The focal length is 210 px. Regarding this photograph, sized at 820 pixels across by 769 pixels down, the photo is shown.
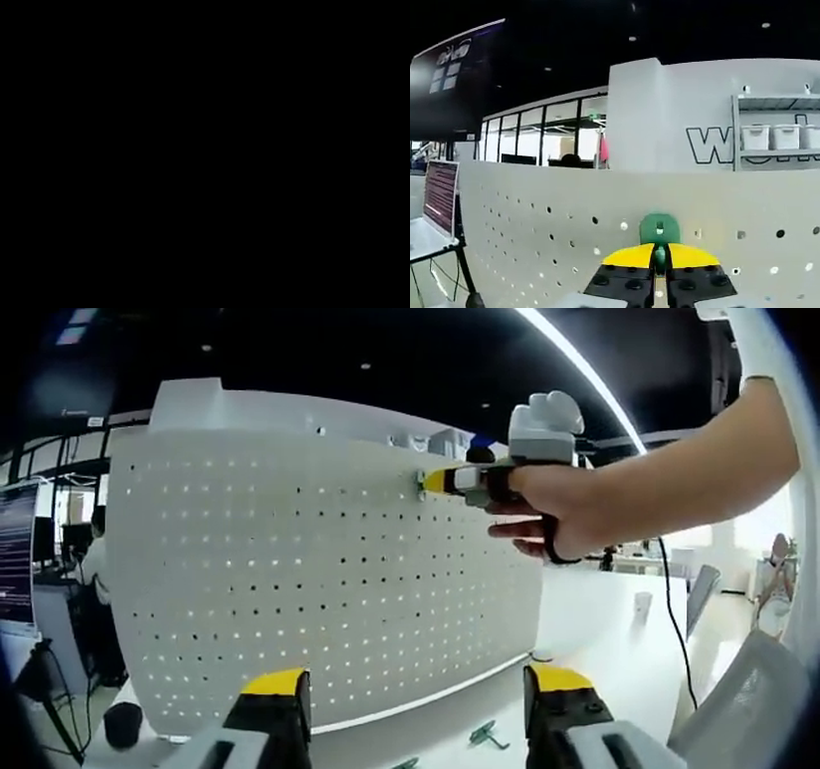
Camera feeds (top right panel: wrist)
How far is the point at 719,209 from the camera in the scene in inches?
4.36

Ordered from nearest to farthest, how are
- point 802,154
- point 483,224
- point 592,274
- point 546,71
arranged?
1. point 592,274
2. point 483,224
3. point 802,154
4. point 546,71

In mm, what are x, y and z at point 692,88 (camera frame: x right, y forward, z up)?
(984, 2479, 850)

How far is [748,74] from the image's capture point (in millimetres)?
2104

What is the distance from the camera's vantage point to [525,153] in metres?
4.721

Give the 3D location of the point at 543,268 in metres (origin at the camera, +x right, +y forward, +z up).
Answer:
(-0.080, 0.188, -0.117)

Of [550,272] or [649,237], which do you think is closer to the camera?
[649,237]

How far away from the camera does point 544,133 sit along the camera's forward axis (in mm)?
4427

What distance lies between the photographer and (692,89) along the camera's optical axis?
8.128ft

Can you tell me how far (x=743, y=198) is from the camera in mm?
104

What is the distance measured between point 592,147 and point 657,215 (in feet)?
12.136

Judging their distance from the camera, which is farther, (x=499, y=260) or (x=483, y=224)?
(x=483, y=224)

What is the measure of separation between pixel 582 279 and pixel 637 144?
251.2cm

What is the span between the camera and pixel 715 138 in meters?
2.302

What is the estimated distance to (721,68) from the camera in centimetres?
229.4

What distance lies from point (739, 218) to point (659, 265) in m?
0.055

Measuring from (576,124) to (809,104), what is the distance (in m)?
3.768

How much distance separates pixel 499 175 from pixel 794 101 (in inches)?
95.55

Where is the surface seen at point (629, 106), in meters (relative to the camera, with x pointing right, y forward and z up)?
(0.182, 2.735, 0.630)

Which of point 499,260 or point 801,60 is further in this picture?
point 801,60

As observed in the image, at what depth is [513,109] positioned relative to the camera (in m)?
4.977

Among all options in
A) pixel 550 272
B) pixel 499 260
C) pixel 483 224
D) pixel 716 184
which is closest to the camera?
pixel 716 184

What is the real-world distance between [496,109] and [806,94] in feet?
20.979
